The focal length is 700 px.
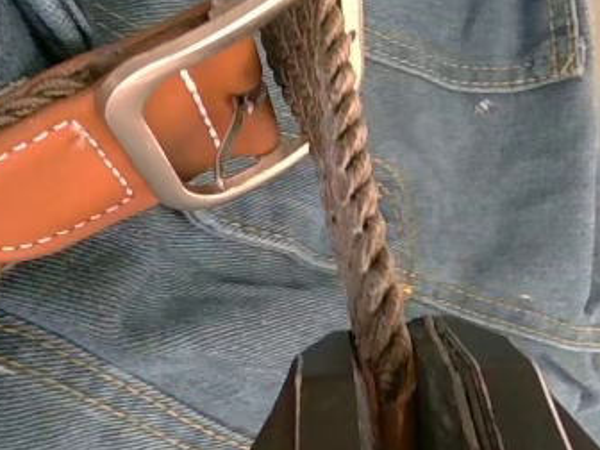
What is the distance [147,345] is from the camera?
16.2cm

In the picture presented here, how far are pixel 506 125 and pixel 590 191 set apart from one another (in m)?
0.044

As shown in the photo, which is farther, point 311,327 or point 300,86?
point 311,327

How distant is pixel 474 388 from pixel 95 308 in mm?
106

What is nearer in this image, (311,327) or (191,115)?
(191,115)

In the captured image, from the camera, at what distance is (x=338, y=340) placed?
3.34 inches

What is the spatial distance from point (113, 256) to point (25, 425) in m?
0.040

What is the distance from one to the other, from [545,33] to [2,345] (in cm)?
24.3

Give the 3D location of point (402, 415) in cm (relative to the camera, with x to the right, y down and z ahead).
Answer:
(1.1, 2.0, 7.3)

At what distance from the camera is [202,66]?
0.108 metres

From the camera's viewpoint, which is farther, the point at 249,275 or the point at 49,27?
the point at 249,275

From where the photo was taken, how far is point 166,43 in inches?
4.01

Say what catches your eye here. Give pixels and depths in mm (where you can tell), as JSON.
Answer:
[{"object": "dark brown braided belt", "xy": [299, 100]}, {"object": "square silver buckle", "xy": [240, 93], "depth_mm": 116}]

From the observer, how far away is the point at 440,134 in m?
0.255

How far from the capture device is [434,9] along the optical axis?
0.268 meters

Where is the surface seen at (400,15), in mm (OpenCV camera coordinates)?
(36, -73, 253)

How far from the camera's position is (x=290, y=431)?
0.067 metres

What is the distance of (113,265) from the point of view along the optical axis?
0.158 metres
